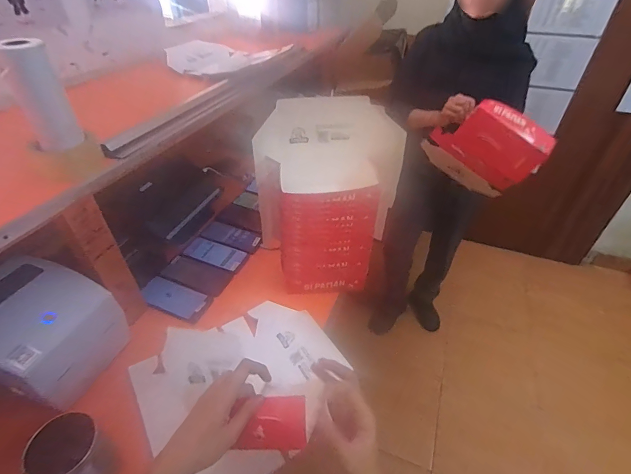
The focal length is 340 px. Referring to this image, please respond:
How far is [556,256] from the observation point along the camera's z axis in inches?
80.12

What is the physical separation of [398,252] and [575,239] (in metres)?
1.221

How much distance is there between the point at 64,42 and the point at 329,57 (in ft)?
2.660

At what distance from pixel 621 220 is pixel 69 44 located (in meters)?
2.648

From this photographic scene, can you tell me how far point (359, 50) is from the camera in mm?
1292

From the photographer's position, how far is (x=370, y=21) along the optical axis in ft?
4.216

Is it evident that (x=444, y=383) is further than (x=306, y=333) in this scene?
Yes

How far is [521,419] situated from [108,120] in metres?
2.059

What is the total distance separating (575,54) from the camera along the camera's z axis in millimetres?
1526

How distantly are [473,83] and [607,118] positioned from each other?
101.9 cm

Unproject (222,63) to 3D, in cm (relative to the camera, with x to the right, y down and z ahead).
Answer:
(-31.7, -58.9, 116.1)

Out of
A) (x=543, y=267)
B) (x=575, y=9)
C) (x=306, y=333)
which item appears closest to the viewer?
(x=306, y=333)

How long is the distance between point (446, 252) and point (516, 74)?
2.319ft

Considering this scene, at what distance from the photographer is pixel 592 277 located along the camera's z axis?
193.0 cm

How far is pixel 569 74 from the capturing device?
1570 mm

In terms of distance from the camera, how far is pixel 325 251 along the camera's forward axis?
697 millimetres

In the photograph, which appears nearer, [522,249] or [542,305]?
[542,305]

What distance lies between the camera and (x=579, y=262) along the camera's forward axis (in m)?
2.036

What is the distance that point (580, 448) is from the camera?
1.419 metres

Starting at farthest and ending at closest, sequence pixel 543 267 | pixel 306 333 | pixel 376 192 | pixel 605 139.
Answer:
pixel 543 267 → pixel 605 139 → pixel 306 333 → pixel 376 192

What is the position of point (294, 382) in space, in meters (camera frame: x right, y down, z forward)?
(-0.038, 0.266, 0.626)

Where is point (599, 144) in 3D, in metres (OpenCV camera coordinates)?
(1.418, -0.462, 1.710)

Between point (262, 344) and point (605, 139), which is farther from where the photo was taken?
point (605, 139)
